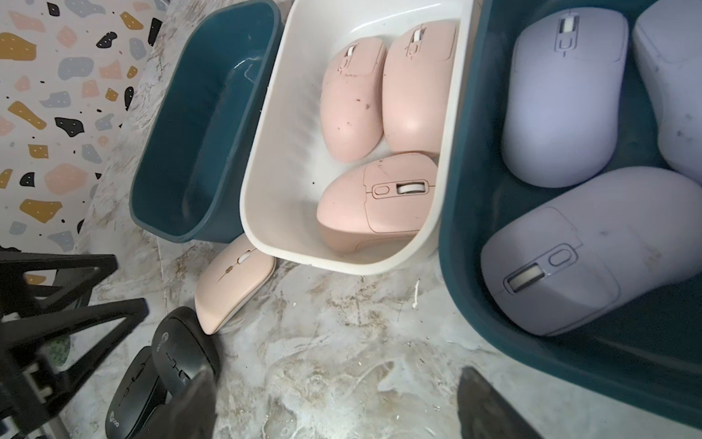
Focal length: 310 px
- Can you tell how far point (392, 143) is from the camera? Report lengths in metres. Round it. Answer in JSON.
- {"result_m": 0.25}
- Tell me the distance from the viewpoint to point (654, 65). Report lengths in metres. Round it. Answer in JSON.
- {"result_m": 0.17}
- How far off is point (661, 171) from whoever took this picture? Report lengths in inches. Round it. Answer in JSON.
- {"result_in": 6}
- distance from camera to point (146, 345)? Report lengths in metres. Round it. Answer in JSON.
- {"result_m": 0.37}
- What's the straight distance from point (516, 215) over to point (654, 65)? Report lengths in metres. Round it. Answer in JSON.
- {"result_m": 0.10}
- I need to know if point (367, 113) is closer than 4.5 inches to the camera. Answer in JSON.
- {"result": false}
